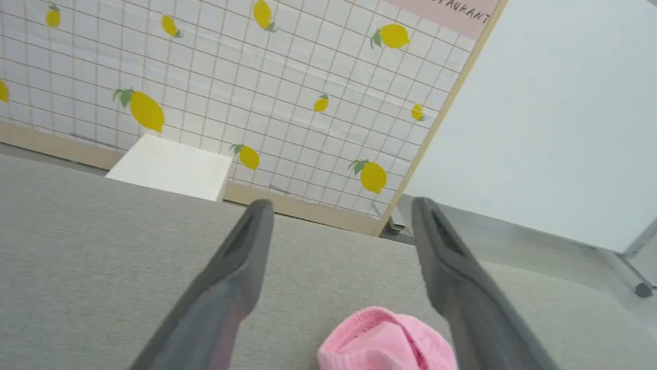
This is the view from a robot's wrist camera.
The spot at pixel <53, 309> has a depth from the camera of 24 cm.
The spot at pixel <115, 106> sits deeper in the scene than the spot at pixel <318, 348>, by 48 cm.
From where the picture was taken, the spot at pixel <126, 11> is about 67 cm away.
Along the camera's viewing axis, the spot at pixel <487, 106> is 100 cm out.
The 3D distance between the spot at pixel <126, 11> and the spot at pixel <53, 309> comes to 63 cm.
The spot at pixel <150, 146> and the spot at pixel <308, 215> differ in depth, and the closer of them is the spot at pixel <150, 146>.
